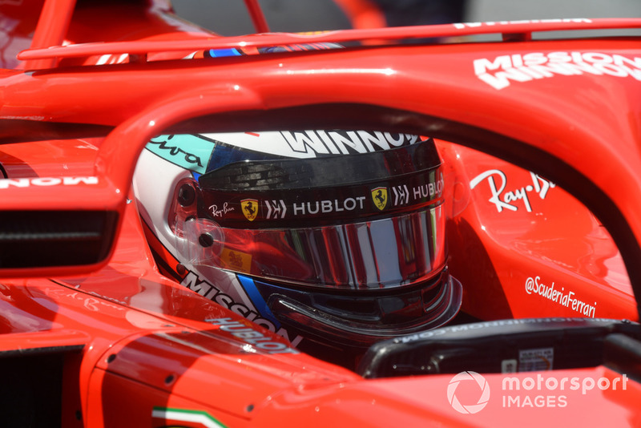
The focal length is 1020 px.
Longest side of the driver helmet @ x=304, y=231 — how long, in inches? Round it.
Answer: 13 in
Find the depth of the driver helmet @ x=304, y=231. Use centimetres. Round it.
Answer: 93 cm
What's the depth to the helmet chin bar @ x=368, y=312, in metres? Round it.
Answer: 0.96 m
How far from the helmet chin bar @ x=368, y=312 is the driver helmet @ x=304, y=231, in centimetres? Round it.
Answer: 10 cm
